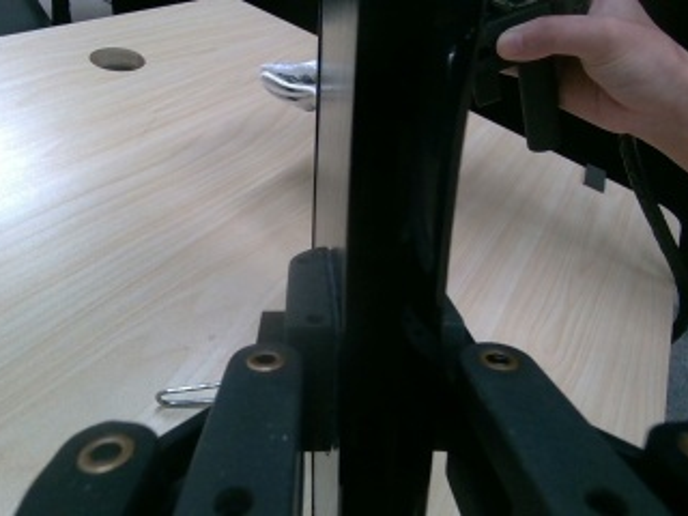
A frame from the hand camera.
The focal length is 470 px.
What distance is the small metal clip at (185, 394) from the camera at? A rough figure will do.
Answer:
around 0.22 meters
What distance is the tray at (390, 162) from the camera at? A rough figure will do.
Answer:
around 0.06 meters
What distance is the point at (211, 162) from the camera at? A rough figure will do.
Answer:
around 0.35 meters
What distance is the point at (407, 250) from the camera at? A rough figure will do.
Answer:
around 0.07 meters
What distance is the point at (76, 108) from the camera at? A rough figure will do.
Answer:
around 0.36 meters
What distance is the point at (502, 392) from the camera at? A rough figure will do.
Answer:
around 0.07 meters
